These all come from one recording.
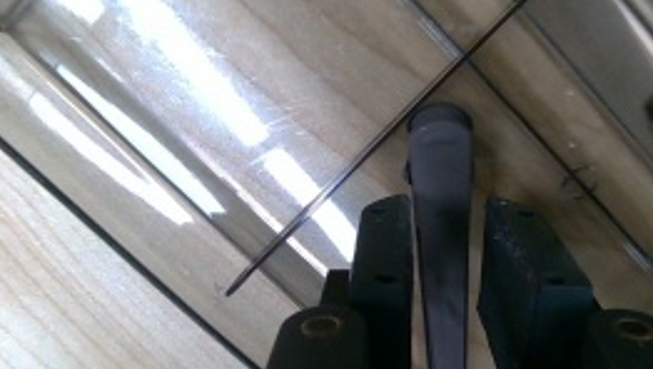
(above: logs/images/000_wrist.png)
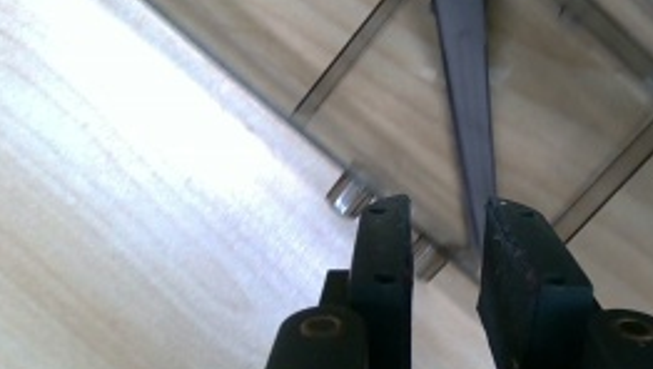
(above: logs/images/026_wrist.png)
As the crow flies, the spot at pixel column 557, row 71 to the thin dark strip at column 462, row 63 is 26 mm.
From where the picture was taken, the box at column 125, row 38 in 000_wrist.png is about 124 mm away.
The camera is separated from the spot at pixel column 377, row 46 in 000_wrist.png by 115 mm.
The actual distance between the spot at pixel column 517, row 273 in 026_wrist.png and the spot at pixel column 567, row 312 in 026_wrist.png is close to 10 mm.
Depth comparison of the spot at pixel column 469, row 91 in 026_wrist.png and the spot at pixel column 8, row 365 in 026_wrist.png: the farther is the spot at pixel column 8, row 365 in 026_wrist.png.
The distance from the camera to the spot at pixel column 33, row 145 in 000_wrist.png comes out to 133 mm.
